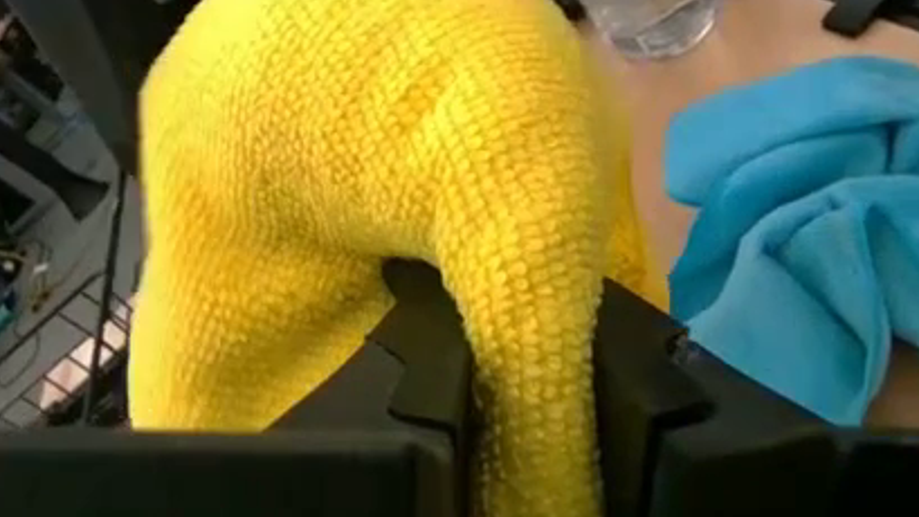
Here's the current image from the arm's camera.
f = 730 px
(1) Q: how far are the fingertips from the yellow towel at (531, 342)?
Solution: 3.4 centimetres.
